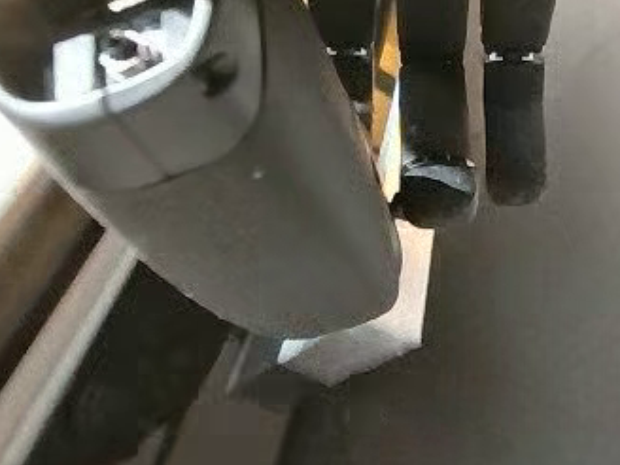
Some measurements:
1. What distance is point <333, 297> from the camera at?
~3.3 inches
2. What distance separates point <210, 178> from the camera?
~2.3 inches
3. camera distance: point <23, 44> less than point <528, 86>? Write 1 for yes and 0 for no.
1
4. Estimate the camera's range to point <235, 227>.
~2.6 inches
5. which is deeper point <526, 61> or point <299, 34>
Point <526, 61>
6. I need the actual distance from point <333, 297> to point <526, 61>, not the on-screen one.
~3.7 inches
